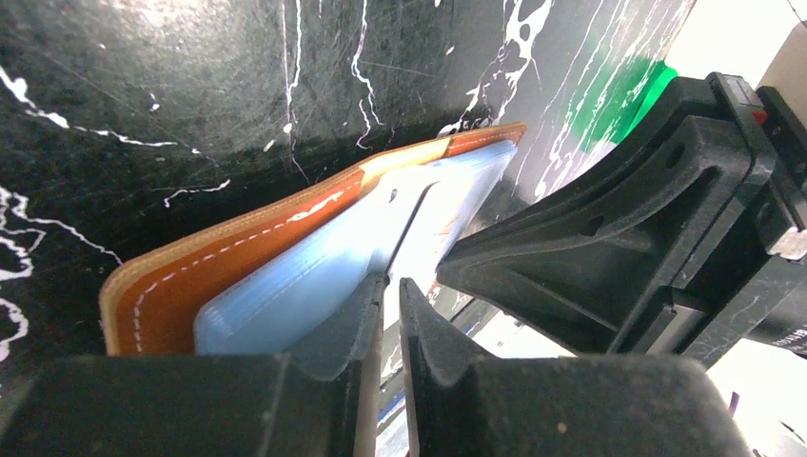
Query: Left of the end effector or right of it, where's the leather seen at (161, 286)?
Result: left
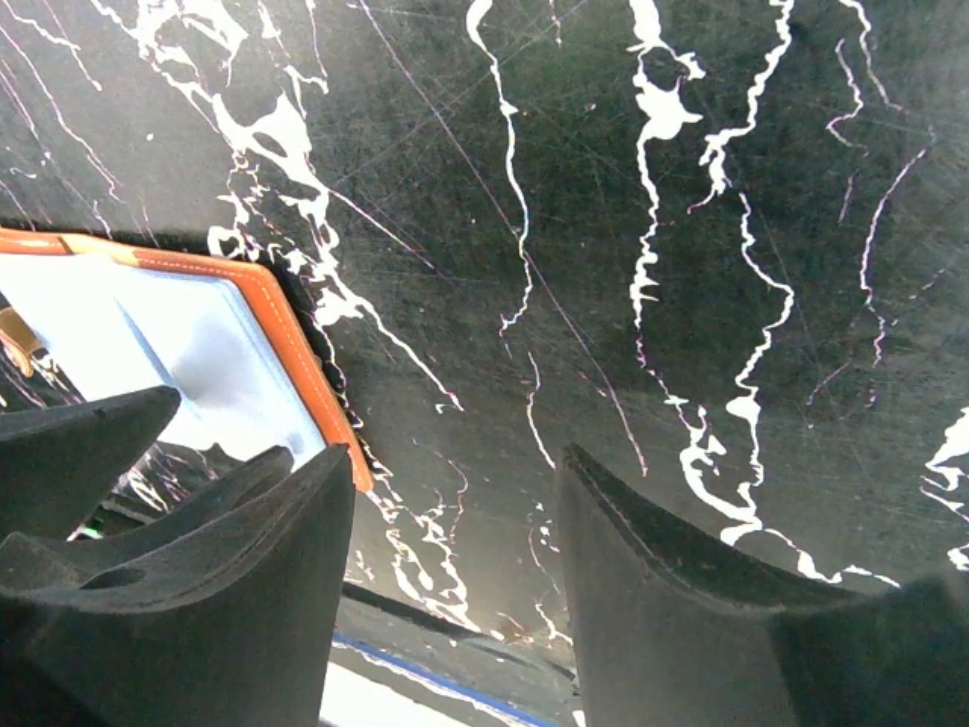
Query: Left of the end effector or right of it, where's the leather seen at (2, 241)?
Result: left
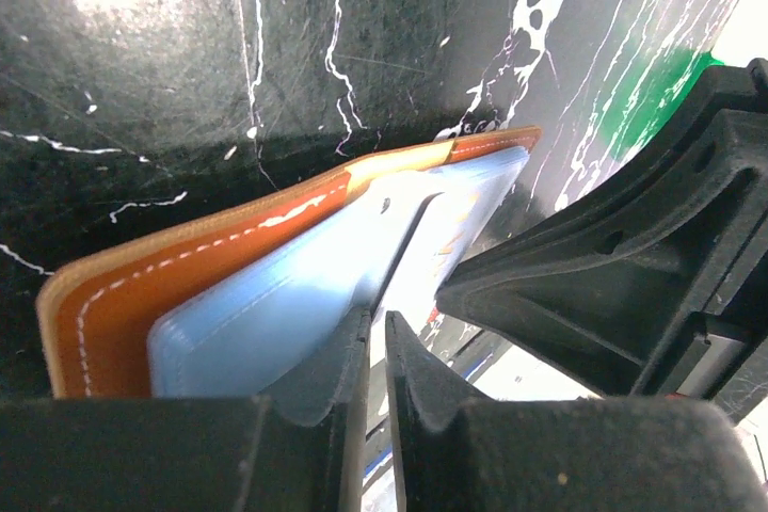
Query: Left of the end effector or right of it, where's the leather seen at (104, 299)?
Result: left
